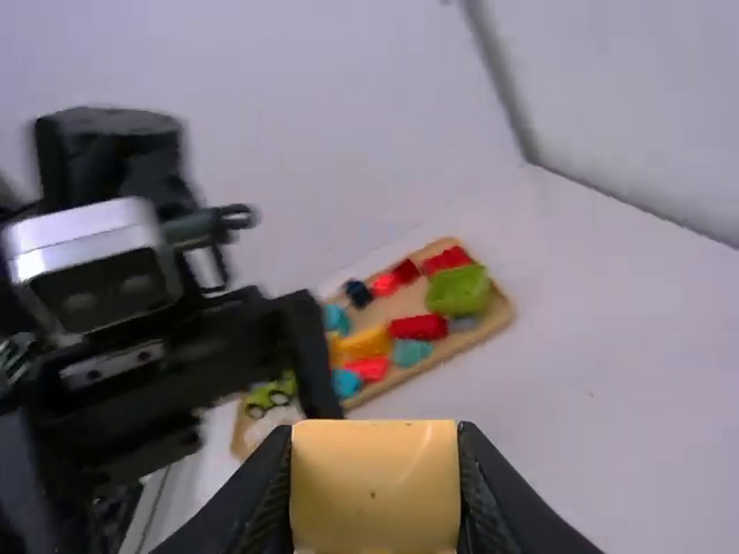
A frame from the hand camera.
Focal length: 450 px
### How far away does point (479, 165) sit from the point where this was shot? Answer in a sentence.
Point (479, 165) is at a depth of 82.6 centimetres.

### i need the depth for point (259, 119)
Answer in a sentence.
In camera coordinates, point (259, 119) has a depth of 74.1 centimetres.

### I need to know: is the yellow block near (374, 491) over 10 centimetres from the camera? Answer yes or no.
No

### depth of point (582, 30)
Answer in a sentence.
The distance from the camera to point (582, 30) is 50.4 centimetres.

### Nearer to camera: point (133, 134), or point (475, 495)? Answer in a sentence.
Out of point (133, 134) and point (475, 495), closest to the camera is point (475, 495).

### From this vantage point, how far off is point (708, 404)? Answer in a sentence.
Seen from the camera, point (708, 404) lies at a depth of 31.8 centimetres.

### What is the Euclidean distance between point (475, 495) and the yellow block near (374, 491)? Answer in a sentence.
The 3D distance between point (475, 495) and the yellow block near (374, 491) comes to 1.9 centimetres.

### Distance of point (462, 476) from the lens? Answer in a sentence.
The camera depth at point (462, 476) is 8.2 centimetres.

